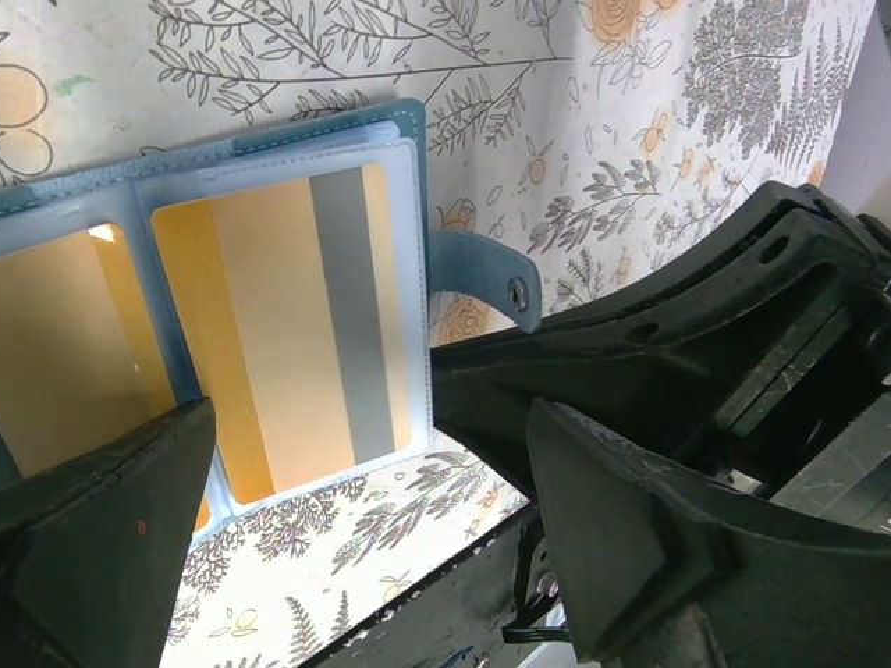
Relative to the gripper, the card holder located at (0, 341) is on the left.
